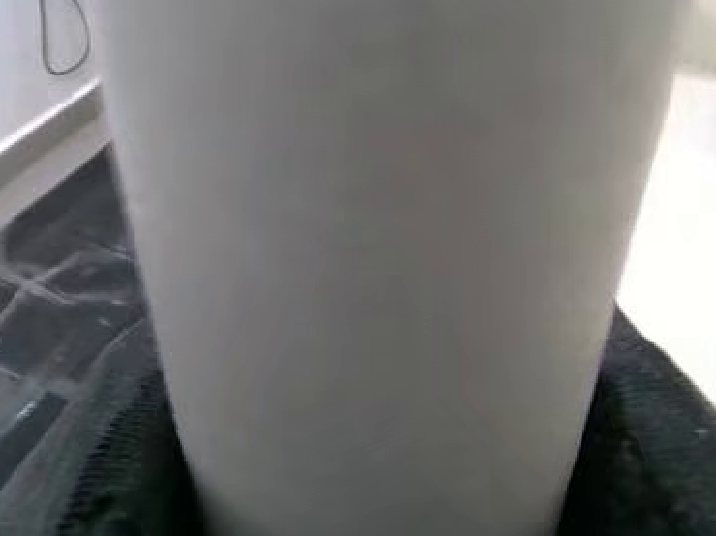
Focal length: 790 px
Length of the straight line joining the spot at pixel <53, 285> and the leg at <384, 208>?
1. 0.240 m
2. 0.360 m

1

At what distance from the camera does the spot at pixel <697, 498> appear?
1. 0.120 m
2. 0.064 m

2

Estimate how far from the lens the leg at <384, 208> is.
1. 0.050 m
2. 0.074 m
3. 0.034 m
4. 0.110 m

1

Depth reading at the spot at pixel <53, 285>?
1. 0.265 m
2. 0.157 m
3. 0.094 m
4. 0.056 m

1

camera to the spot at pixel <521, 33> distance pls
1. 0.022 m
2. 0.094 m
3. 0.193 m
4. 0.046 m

4

